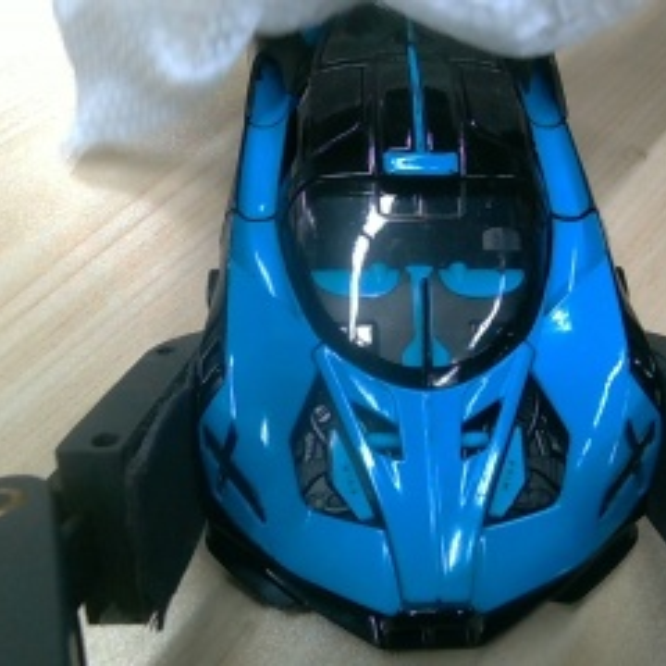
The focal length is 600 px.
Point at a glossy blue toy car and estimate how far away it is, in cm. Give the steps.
Location: (428, 381)
Edge pixels: (211, 293), (655, 380)
Size in the image = sqrt((655 - 211)^2 + (380 - 293)^2) = 452 px
Actual size ≈ 6.1 cm
Distance from the camera = focal length * actual size / size in the image = 600 * 6.1 / 452 = 8.1 cm
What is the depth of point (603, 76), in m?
0.158
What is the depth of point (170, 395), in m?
0.072
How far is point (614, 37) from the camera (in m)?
0.167
